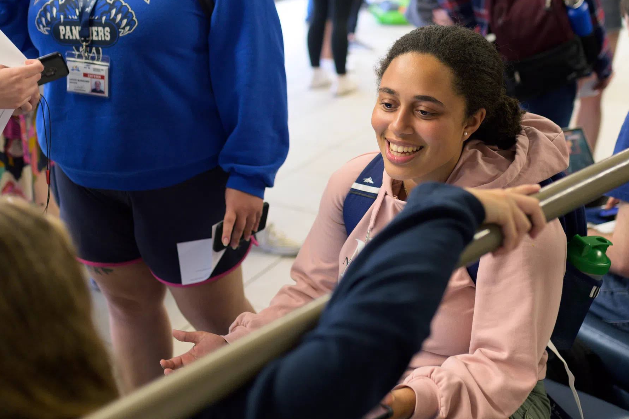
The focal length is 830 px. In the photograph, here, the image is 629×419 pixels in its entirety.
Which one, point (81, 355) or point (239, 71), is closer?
point (81, 355)

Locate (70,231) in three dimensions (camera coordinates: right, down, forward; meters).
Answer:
(-0.55, 0.05, 1.87)

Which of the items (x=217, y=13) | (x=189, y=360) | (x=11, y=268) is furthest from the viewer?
(x=217, y=13)

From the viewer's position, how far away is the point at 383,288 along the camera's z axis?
2.53 ft

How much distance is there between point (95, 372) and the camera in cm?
75

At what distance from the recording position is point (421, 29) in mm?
1581

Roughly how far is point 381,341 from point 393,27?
7052mm

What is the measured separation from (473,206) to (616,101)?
194 inches

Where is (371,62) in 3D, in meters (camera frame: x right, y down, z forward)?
(0.43, -1.12, 6.32)

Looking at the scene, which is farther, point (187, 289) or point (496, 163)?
point (187, 289)

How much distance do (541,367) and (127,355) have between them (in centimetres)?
104

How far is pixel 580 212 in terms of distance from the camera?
5.02 feet

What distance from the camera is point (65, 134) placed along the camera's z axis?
5.80ft

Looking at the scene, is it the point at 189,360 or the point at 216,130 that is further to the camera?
the point at 216,130

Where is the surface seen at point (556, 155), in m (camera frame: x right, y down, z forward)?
(0.43, -0.10, 1.49)

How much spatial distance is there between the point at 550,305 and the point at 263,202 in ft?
2.21

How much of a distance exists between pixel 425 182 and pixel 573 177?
22cm

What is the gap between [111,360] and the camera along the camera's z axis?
0.78 metres

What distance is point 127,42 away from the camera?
65.0 inches

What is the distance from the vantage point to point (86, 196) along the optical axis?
182cm

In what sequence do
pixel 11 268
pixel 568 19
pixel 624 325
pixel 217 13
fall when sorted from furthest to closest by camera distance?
pixel 568 19
pixel 624 325
pixel 217 13
pixel 11 268

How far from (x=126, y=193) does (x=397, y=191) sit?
582 millimetres

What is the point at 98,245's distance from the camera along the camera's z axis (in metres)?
1.86
